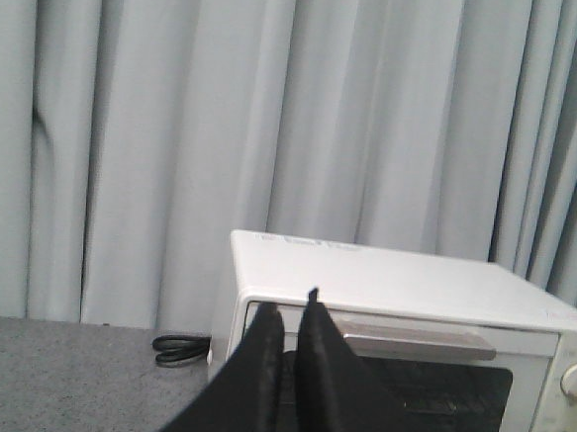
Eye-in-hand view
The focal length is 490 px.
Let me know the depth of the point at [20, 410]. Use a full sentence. The point at [20, 410] lies at roughly 52 cm from the camera.
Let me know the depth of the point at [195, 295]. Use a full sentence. The point at [195, 295] lies at roughly 75 cm from the camera.
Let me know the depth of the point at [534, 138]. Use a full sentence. The point at [534, 138] lies at roughly 78 cm from the camera.
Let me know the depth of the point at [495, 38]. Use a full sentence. The point at [495, 38] lies at roughly 75 cm from the camera.
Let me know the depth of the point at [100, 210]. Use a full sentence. The point at [100, 210] lies at roughly 67 cm from the camera.
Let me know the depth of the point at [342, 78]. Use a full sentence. The point at [342, 78] lies at roughly 67 cm from the camera.
